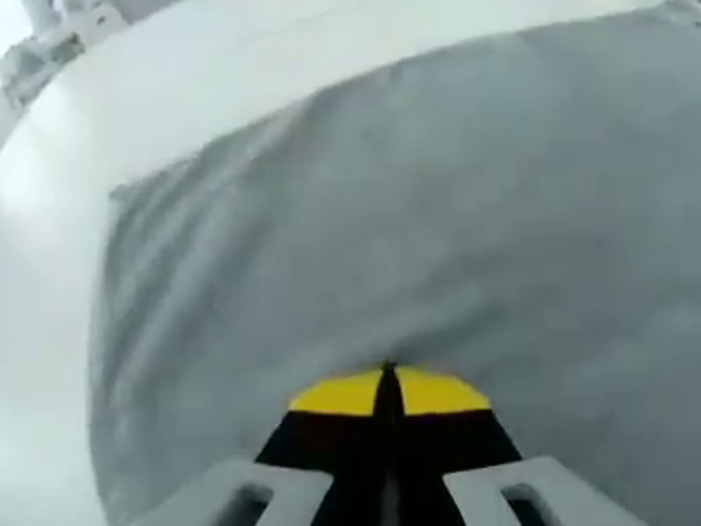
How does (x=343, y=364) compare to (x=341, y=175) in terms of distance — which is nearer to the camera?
(x=343, y=364)

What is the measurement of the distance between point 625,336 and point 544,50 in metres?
0.241

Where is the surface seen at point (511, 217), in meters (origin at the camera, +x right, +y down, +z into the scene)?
(0.071, -0.019, 0.154)

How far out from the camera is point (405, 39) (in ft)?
0.976

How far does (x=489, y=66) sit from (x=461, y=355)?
0.215 m

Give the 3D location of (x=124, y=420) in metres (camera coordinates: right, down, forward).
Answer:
(-0.104, 0.076, 0.139)

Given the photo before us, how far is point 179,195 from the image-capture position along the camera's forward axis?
21.9 cm

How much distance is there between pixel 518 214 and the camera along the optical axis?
155mm

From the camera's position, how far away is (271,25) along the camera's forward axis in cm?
41.1

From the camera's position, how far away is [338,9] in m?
0.394

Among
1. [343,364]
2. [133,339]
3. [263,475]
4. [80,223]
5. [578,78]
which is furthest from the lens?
[80,223]

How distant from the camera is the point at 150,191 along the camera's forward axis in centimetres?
23.3

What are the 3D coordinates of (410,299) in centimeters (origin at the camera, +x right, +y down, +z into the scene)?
(2.3, 1.4, 14.2)

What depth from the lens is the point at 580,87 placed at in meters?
0.201

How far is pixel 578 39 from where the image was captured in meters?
0.240

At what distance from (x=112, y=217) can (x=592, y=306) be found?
29.0 centimetres

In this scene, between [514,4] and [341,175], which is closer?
[341,175]

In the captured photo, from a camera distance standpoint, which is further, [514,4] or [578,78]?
[514,4]

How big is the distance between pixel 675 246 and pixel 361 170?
0.165 m

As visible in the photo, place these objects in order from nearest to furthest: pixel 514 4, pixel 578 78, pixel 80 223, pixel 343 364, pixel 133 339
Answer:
pixel 343 364
pixel 133 339
pixel 578 78
pixel 80 223
pixel 514 4

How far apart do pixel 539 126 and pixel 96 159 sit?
383 mm

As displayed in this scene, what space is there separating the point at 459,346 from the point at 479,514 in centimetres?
7.8

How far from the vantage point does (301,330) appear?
0.482 ft
